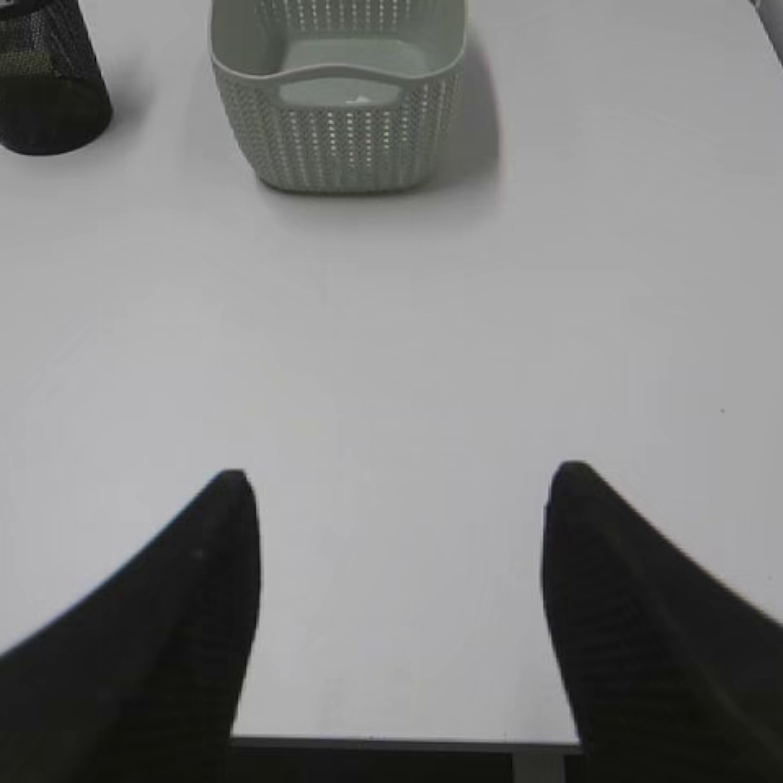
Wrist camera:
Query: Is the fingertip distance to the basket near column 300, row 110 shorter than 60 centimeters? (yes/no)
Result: yes
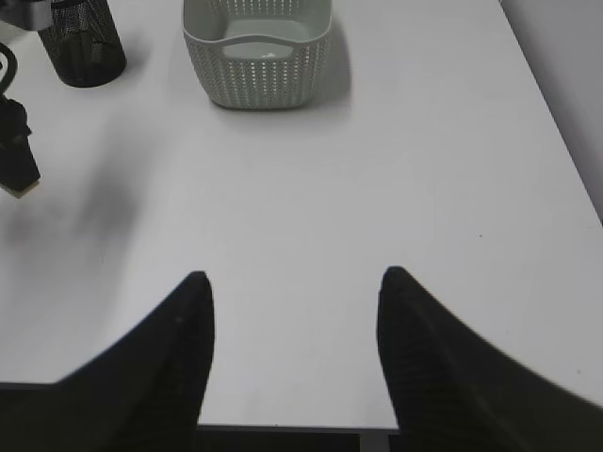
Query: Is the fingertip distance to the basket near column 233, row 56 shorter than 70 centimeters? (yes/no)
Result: yes
